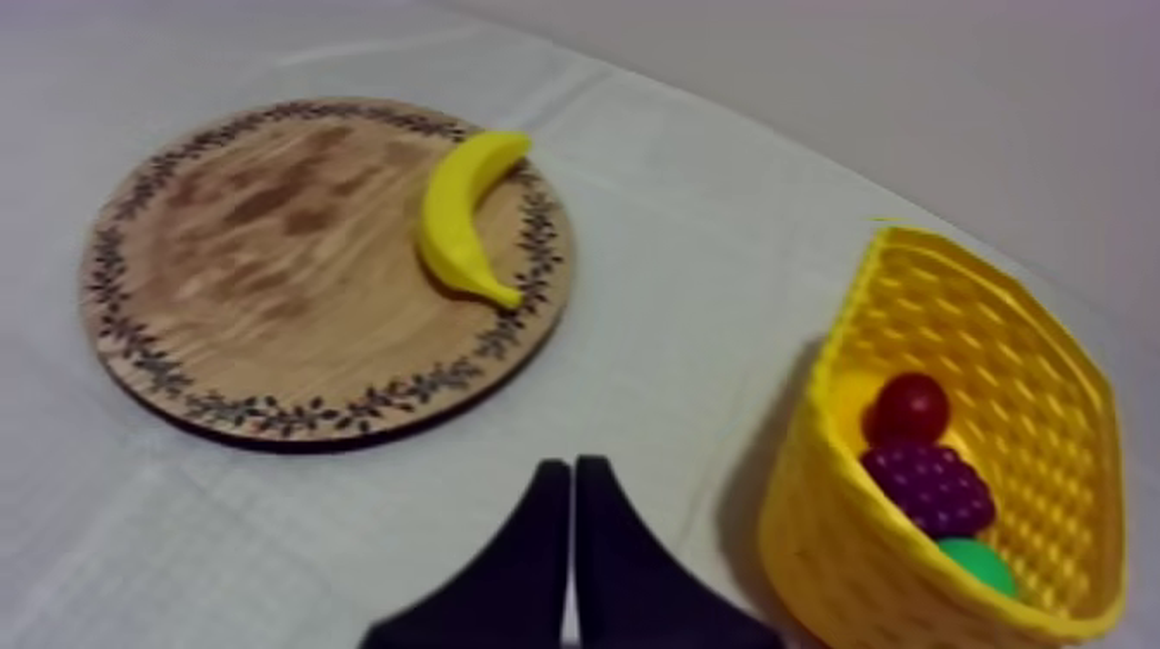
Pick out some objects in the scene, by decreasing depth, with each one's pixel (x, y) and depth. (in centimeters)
yellow banana: [449, 245]; 35.3 cm
yellow basket: [1033, 413]; 34.3 cm
red fruit: [912, 408]; 34.3 cm
round wooden board: [259, 277]; 33.8 cm
purple grapes: [933, 485]; 28.7 cm
green fruit: [970, 554]; 25.9 cm

